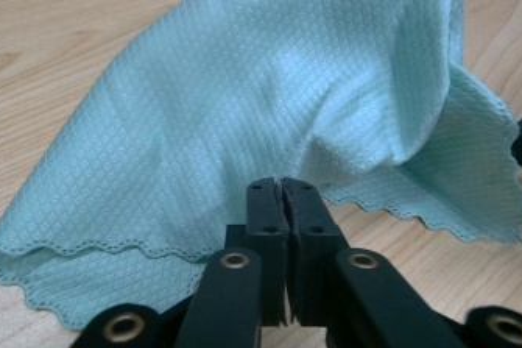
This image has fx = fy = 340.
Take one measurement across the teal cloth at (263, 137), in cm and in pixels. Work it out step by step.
True size ≈ 14.0 cm
Endpoints: (24, 186), (492, 92)
Apparent size = √((492 - 24)² + (186 - 92)²) = 477 px
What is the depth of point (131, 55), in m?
0.122
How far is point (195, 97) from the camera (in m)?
0.125
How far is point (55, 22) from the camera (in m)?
0.172
